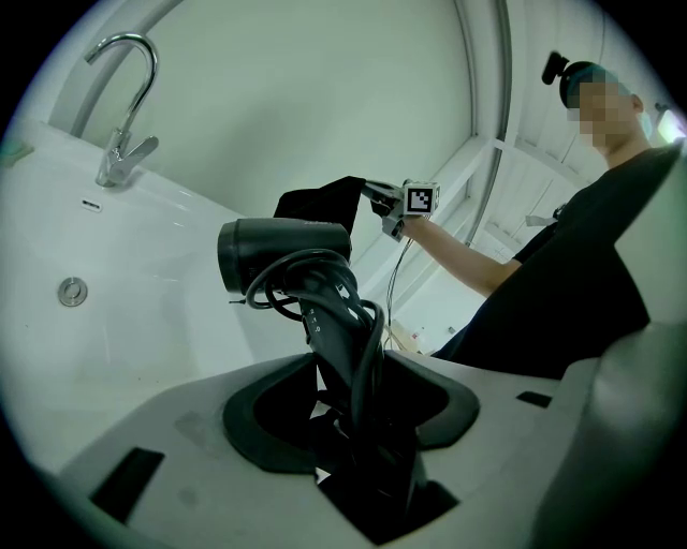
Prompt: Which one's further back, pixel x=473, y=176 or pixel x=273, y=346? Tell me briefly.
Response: Pixel x=473, y=176 is further away.

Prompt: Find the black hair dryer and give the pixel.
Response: x=283, y=252

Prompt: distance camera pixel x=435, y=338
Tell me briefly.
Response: That's 262.7 centimetres.

